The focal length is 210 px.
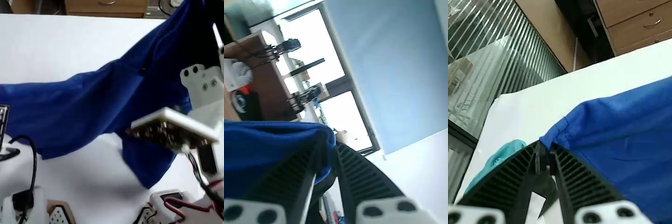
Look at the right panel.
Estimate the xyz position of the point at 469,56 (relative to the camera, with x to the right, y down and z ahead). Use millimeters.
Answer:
(-364, -225, 849)

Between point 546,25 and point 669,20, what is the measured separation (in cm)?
83.8

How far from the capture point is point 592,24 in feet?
7.841

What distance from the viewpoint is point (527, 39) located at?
132.0cm

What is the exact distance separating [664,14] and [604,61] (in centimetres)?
98.8

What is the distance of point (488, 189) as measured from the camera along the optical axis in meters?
0.087

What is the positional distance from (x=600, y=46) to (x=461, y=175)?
190.4 centimetres

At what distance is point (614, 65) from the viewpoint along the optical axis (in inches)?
22.45

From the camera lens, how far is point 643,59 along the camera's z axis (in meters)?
0.532

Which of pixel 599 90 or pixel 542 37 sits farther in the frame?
pixel 542 37

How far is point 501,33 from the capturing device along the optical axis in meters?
1.097

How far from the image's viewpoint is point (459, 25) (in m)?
0.867

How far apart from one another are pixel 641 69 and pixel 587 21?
6.871 ft

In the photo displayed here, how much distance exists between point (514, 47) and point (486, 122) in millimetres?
597

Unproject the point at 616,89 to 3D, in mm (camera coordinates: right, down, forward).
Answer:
(136, -54, 513)

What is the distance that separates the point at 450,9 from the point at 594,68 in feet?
2.182

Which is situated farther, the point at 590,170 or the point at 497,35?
the point at 497,35

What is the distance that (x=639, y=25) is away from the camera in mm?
1379

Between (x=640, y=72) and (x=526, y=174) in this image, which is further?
(x=640, y=72)

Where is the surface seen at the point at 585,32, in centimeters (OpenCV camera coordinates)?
(29.0, -90.7, 241.2)

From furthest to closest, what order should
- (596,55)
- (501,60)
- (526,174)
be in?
(596,55) > (501,60) > (526,174)

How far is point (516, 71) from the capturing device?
1.093m

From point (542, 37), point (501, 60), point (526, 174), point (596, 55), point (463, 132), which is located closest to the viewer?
point (526, 174)
